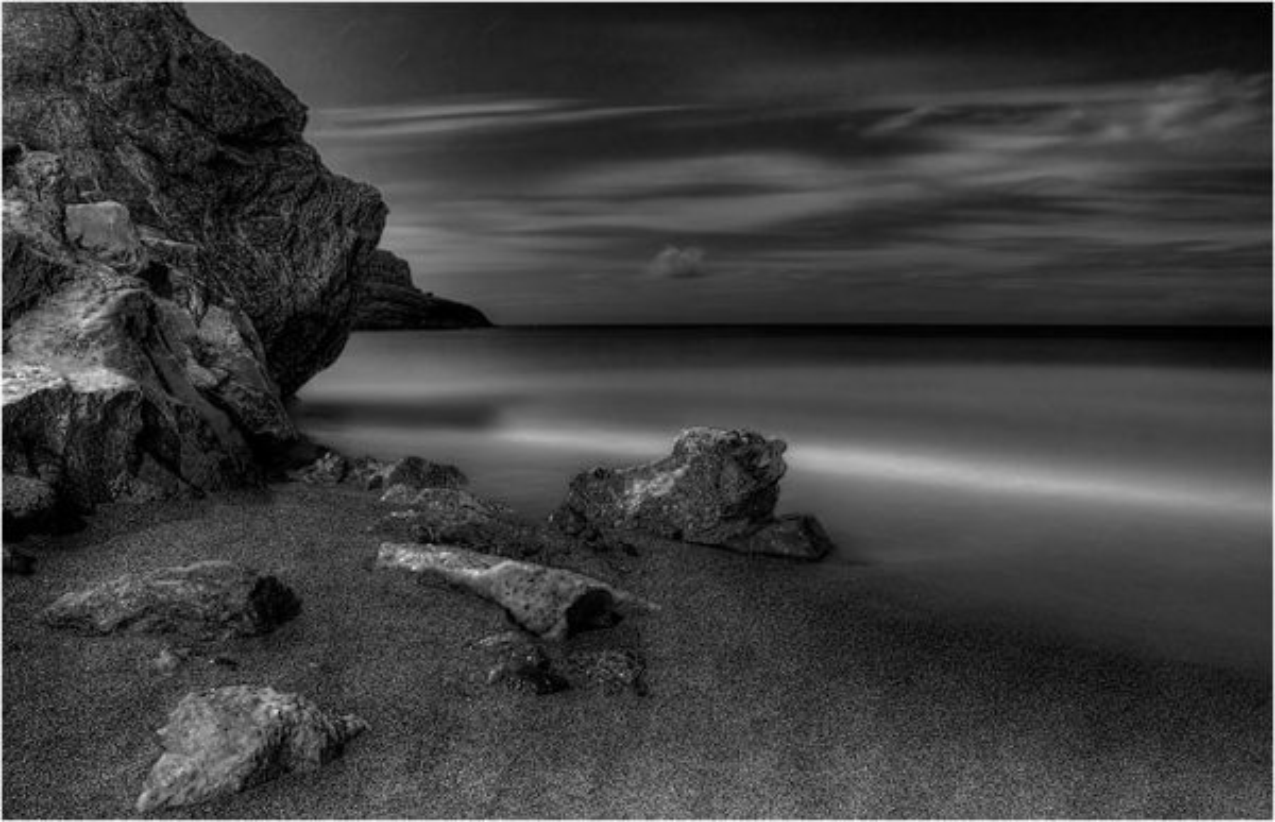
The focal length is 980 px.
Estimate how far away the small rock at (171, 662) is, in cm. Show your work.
Edges: (151, 659), (188, 659)
Actual size ≈ 18.2 cm
Size in pixels = 188 − 151 = 37 px
Depth = focal length × actual size / size in pixels = 980 × 18.2 / 37 = 482.1 cm
